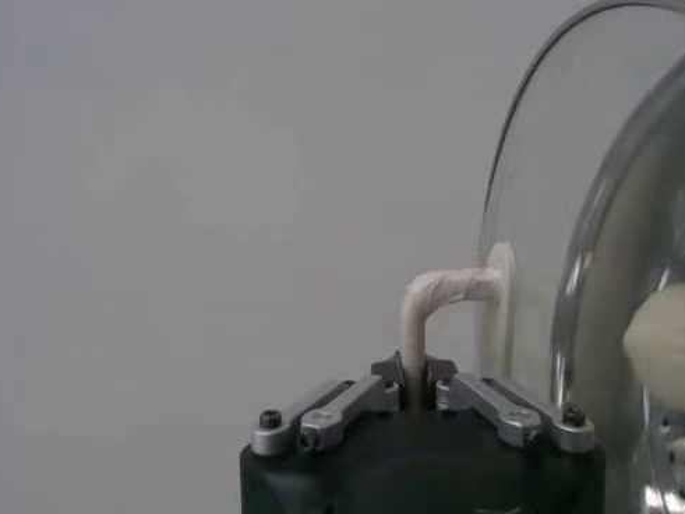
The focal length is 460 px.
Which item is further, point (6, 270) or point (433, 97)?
point (6, 270)

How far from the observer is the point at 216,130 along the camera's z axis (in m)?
0.529

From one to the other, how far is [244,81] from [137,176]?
163mm

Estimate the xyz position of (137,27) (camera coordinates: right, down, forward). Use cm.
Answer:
(-22.9, -25.8, 53.6)

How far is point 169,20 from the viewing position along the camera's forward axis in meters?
0.529

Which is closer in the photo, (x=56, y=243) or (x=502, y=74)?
(x=502, y=74)

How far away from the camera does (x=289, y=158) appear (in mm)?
519

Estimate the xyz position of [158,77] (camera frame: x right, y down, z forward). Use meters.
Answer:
(-0.205, -0.201, 0.534)

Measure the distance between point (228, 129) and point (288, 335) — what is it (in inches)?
9.51

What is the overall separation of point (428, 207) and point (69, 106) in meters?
0.424

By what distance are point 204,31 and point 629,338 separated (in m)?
0.516

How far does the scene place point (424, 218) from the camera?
19.94 inches

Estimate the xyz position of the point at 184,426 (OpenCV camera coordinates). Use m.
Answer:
(-0.182, 0.197, 0.549)

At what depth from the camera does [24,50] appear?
550 mm

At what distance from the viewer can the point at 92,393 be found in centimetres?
55.8

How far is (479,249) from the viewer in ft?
1.644

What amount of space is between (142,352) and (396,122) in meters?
0.390

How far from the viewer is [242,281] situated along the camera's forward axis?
531 mm

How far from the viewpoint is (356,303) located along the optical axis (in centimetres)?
52.0

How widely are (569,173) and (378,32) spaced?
0.262 metres
